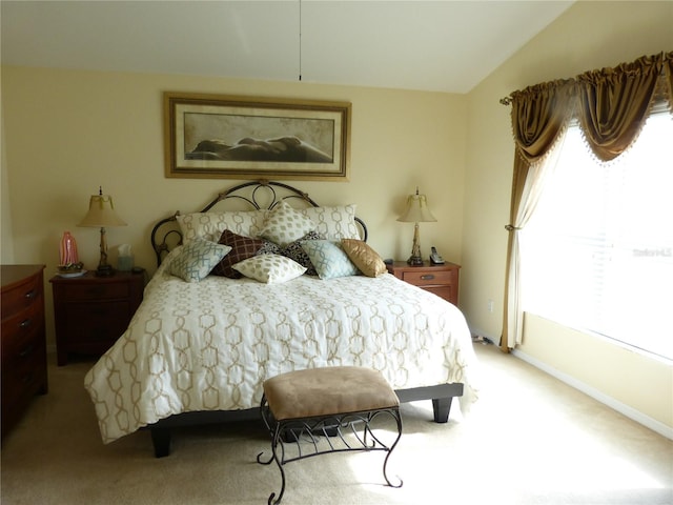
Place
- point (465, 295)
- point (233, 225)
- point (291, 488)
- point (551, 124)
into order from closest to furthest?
point (291, 488), point (551, 124), point (233, 225), point (465, 295)

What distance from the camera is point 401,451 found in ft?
8.22

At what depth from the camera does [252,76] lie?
164 inches

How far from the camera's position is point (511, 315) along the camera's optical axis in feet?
12.9

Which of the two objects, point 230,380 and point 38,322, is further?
point 38,322

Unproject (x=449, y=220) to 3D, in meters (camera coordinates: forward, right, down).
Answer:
(4.84, 1.15, -0.33)

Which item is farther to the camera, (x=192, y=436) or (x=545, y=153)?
(x=545, y=153)

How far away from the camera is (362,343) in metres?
2.56

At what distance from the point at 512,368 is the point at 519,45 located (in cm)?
258

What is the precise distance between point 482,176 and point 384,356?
100 inches

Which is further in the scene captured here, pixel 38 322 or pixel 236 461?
pixel 38 322

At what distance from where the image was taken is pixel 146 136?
4070 millimetres

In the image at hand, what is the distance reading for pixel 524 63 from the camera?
3834 mm

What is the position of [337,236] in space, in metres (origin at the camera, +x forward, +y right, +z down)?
(4.07, 0.00, -0.14)

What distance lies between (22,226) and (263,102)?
225 cm

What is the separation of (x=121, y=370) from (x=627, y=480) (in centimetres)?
248

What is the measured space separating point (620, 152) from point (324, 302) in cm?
194

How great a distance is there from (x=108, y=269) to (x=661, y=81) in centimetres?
395

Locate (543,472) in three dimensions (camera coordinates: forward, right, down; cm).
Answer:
(232, 101, 108)

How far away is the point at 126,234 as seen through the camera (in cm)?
411

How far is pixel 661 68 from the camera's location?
2523 mm

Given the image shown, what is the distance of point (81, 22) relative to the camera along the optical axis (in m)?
3.33

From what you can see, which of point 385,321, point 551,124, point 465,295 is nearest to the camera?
point 385,321
